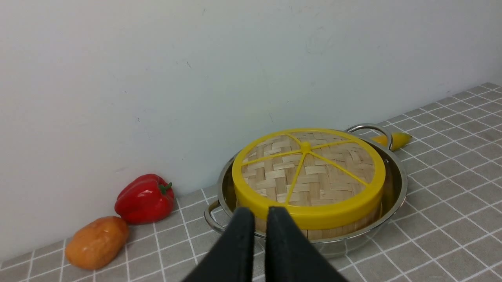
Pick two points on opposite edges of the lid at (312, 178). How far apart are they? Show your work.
Actual size ≈ 20.7 cm
Endpoints: (233, 178), (384, 178)
Size in the image = 384 - 233 = 151 px
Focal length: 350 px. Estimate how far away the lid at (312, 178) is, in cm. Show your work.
Distance = focal length · actual size / size in the image = 350 · 20.7 / 151 = 48.0 cm
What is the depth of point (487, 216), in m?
0.51
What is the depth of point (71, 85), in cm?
50.6
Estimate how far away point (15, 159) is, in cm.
51.7
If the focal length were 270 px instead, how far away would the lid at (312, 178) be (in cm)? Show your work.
Distance = focal length · actual size / size in the image = 270 · 20.7 / 151 = 37.0 cm
